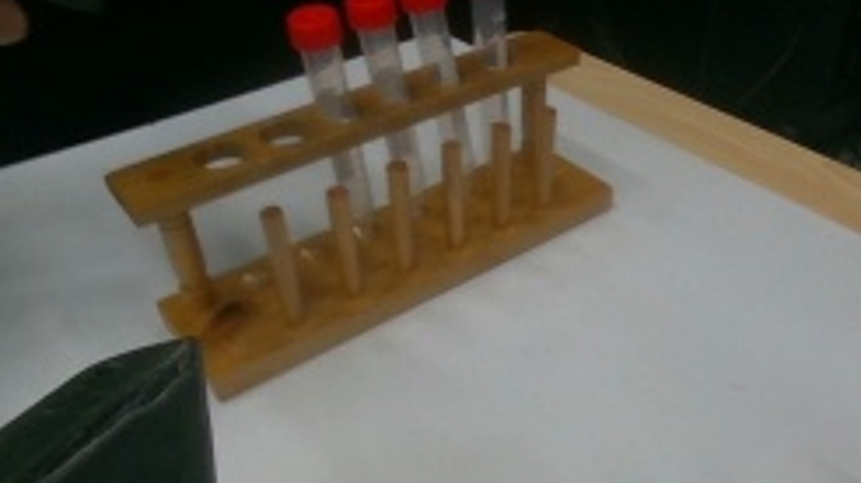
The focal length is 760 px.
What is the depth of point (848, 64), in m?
1.553
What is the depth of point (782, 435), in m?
0.315
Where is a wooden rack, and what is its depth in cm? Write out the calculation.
Location: (271, 313)
Endpoints: (179, 281), (554, 125)
Apparent span = √((554 − 179)² + (281 − 125)²) = 406 px
Physical span ≈ 19.5 cm
Depth = focal length × physical span / apparent span = 760 × 19.5 / 406 = 36.5 cm
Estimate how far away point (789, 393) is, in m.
0.333
